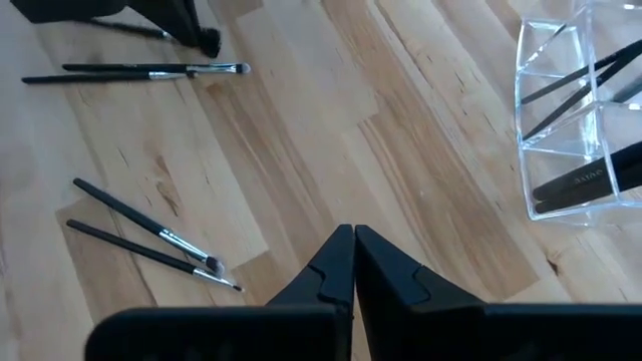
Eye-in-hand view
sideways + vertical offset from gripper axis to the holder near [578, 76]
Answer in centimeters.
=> 18.1 centimetres right, 4.4 centimetres up
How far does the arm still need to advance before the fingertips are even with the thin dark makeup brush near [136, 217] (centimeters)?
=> about 12.1 centimetres
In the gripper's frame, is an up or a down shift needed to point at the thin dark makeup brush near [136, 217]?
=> down
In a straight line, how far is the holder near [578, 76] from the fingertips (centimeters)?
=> about 24.7 centimetres
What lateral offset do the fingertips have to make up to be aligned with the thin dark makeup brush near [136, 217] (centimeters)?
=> 15.3 centimetres left
